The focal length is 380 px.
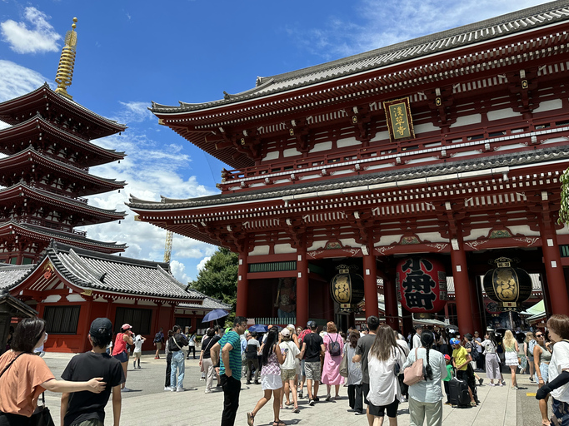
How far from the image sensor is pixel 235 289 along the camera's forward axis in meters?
42.3

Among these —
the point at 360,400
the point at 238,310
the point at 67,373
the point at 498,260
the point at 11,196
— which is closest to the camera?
the point at 67,373

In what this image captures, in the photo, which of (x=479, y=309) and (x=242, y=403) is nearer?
(x=242, y=403)

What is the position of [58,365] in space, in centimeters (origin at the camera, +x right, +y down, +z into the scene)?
(-903, 612, 1530)

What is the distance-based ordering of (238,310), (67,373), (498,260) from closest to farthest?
(67,373) < (498,260) < (238,310)

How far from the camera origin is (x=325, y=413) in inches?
312

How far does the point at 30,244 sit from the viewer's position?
32002 millimetres

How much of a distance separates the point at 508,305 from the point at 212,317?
10908 millimetres

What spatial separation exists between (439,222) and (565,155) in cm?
451

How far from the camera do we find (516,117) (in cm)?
1375

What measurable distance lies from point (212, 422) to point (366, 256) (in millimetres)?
9170

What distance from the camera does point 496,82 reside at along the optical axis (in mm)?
13704

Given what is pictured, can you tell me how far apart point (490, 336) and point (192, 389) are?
9272mm

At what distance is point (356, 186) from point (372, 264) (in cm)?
344

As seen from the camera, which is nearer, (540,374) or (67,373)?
(67,373)

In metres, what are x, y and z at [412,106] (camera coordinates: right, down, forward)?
(5.14, -4.28, 15.19)

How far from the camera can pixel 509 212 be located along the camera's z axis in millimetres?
13218

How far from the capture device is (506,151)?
1295 cm

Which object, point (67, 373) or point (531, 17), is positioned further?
point (531, 17)

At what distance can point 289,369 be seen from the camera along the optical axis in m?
7.95

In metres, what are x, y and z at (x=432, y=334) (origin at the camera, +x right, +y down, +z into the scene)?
(1.98, 1.63, 5.06)

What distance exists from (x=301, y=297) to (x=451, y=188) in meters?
6.98

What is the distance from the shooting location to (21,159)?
31.9 meters
